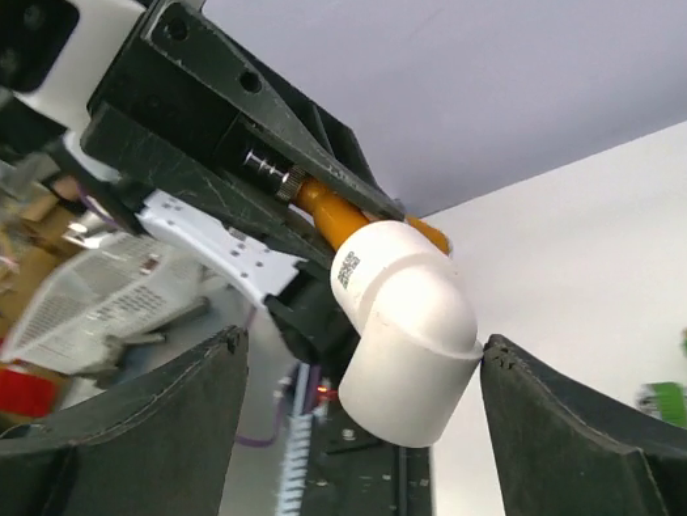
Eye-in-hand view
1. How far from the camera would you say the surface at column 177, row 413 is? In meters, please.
0.097
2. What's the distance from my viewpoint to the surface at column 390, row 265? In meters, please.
0.147
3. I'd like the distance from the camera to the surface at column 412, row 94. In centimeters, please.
68.2
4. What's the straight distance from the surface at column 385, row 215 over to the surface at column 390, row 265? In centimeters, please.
5.6
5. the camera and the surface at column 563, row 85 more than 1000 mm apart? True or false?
False
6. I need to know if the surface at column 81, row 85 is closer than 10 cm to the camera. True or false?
False
